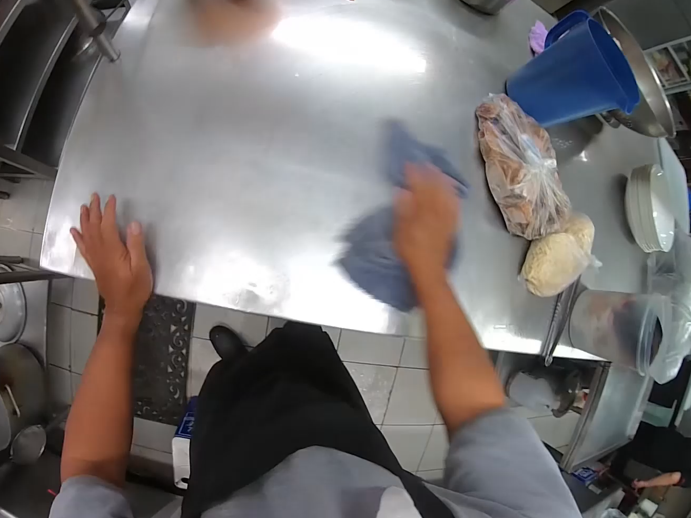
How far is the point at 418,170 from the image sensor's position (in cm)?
47.7

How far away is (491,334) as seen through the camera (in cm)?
54.2

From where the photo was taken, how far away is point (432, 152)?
0.50 meters

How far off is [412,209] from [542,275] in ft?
0.96

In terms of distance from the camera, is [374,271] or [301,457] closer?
[301,457]

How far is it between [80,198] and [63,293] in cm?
97.9

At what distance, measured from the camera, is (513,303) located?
0.56 m

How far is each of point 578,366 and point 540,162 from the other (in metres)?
1.37

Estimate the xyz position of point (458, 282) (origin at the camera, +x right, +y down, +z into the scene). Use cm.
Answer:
(19.3, 3.6, 52.7)

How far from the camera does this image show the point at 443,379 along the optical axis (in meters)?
0.38

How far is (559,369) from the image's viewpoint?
1249mm

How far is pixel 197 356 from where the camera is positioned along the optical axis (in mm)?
1192

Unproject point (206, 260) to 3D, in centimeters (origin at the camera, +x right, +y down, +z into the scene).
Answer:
(-19.2, 0.1, 42.0)

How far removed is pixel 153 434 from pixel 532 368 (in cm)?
187.1

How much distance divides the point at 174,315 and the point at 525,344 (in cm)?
121.3

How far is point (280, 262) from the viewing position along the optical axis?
0.46m

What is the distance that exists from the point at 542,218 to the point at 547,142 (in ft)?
0.52

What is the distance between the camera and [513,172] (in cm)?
48.2

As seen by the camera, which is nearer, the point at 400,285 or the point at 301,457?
the point at 301,457

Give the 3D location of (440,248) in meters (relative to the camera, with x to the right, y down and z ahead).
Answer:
(0.138, -0.016, 0.459)
